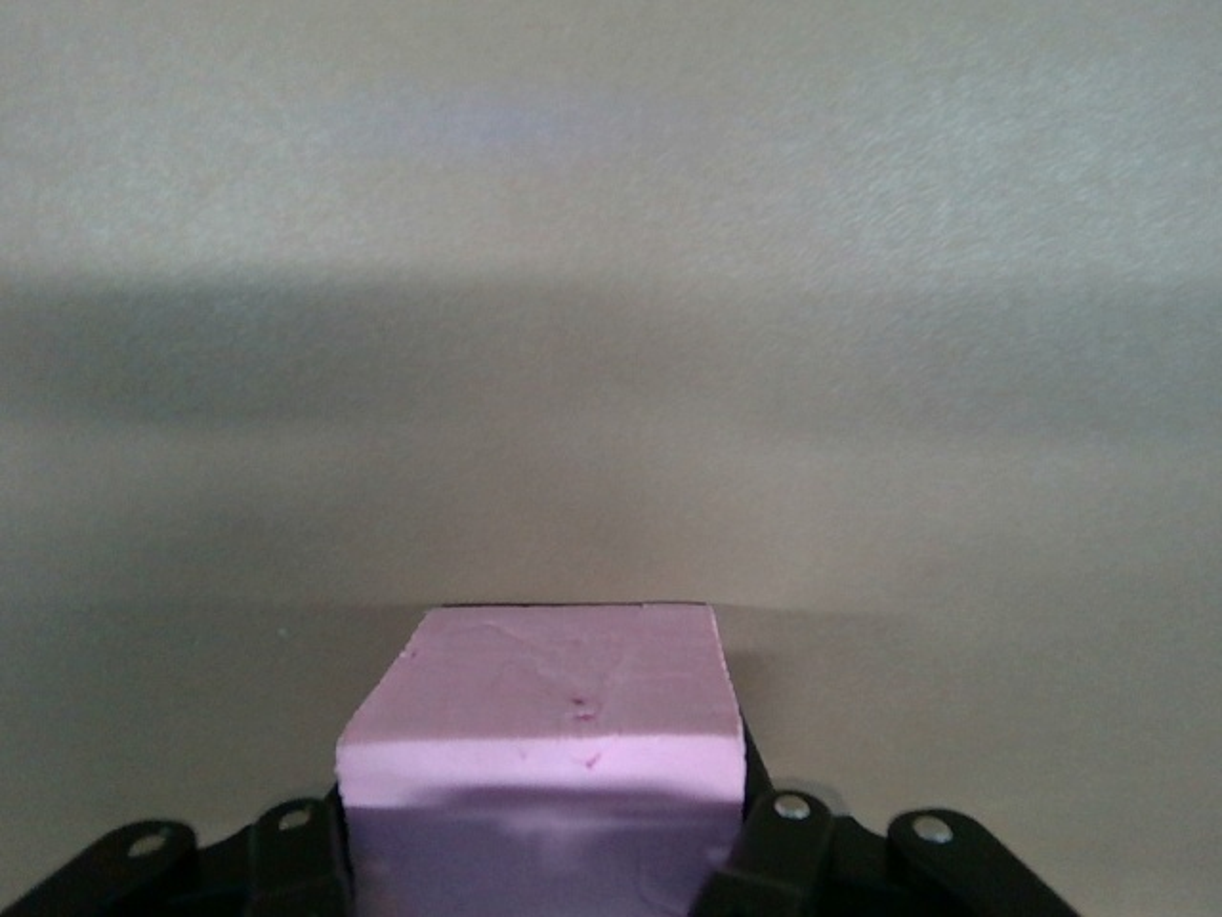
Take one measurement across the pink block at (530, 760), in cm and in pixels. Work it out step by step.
Real span ~ 6.0 cm
Opposite edges: (338, 760), (743, 760)
Apparent span = 743 - 338 = 405 px
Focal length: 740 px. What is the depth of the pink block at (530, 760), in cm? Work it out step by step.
Depth = focal length * real span / apparent span = 740 * 6.0 / 405 = 11.0 cm
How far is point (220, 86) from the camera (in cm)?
14.3
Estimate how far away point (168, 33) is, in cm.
14.1
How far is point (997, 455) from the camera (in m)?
0.155
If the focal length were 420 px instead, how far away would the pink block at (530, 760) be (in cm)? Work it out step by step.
Depth = focal length * real span / apparent span = 420 * 6.0 / 405 = 6.2 cm
